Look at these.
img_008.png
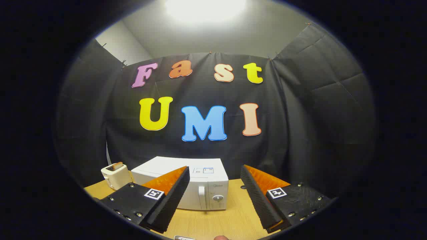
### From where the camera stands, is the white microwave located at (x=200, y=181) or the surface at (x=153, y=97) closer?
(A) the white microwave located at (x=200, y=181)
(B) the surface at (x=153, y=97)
(A)

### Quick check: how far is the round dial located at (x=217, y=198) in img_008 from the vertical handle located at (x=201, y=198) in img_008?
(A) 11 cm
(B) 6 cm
(B)

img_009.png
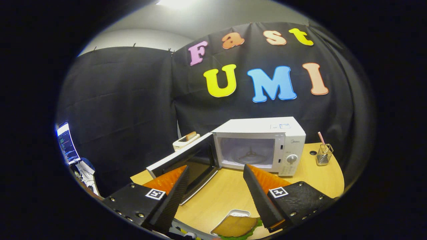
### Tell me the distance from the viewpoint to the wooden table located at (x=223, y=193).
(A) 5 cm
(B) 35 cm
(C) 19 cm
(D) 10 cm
(B)

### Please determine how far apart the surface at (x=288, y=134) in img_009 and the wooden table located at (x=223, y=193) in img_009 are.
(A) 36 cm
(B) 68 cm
(A)

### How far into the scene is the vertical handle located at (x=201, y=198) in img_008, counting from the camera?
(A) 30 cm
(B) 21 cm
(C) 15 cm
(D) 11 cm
(A)

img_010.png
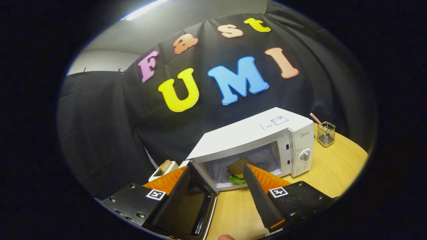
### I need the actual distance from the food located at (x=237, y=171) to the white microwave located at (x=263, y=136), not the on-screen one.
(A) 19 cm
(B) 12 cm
(A)

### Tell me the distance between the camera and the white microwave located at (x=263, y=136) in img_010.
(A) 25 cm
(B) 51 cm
(A)

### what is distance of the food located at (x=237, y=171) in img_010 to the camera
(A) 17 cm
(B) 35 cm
(B)

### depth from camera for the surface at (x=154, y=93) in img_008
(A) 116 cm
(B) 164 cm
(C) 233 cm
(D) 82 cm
(D)

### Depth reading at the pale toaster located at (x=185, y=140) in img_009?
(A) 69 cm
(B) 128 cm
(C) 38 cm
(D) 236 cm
(A)

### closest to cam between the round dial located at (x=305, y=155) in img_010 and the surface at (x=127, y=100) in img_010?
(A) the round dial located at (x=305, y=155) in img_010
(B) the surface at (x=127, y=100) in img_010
(A)

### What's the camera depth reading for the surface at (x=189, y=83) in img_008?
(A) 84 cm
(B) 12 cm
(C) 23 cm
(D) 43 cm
(A)

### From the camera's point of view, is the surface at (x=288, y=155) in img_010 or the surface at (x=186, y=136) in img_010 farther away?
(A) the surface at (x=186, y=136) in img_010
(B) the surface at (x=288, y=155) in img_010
(A)

